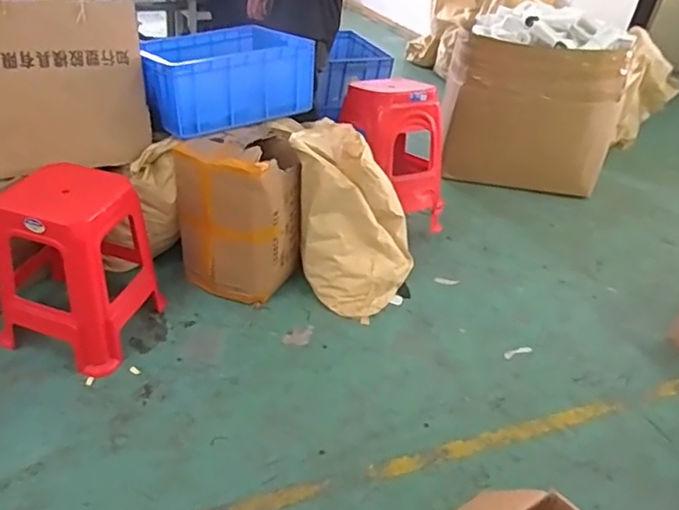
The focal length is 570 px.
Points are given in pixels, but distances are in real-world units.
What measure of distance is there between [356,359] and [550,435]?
0.546 metres

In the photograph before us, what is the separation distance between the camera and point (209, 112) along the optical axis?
1726 mm

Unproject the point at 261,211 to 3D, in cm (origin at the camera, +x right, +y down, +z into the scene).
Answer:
(-23.8, -12.9, 169.4)

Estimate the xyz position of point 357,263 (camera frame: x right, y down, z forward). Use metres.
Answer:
(0.050, 0.027, 1.888)

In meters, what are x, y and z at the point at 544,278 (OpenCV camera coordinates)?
(0.729, 0.084, 2.208)

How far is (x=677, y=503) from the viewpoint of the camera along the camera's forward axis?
1485 millimetres

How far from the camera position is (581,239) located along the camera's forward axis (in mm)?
2462

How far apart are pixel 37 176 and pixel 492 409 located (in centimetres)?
141.8

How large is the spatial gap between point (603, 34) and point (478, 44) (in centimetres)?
46.7

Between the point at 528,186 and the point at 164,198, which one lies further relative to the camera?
the point at 528,186

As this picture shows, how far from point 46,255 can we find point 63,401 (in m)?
0.495

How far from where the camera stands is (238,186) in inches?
63.83

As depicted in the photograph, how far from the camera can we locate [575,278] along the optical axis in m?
2.223

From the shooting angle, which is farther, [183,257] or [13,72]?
[183,257]

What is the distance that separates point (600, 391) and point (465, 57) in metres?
1.419

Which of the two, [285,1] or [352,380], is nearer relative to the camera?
[352,380]

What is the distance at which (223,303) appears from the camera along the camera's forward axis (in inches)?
72.74

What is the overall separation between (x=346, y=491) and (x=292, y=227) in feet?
2.655

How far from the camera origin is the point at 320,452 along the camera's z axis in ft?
4.763

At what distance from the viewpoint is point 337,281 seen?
1.880m

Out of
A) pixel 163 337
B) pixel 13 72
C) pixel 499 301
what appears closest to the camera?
pixel 13 72

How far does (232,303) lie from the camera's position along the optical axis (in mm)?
1854

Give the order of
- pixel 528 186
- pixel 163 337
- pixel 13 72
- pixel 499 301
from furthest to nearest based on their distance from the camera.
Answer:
pixel 528 186 → pixel 499 301 → pixel 163 337 → pixel 13 72
